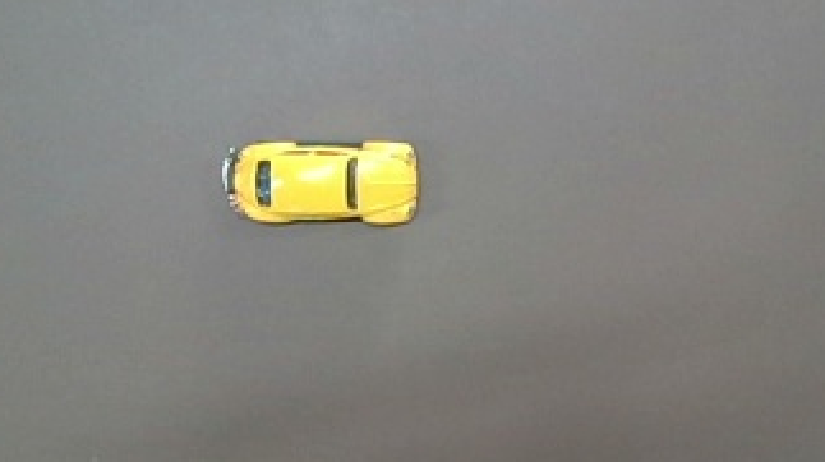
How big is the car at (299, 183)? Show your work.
Real size ~ 11.5 cm
Edge pixels: (223, 183), (417, 183)
Size in pixels = 417 - 223 = 194 px
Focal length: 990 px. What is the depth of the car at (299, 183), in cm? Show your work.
Distance = focal length * real size / size in pixels = 990 * 11.5 / 194 = 58.7 cm
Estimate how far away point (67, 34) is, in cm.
56.9
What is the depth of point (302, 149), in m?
0.577
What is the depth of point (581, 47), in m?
0.582
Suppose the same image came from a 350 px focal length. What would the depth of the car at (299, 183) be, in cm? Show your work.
Distance = focal length * real size / size in pixels = 350 * 11.5 / 194 = 20.7 cm
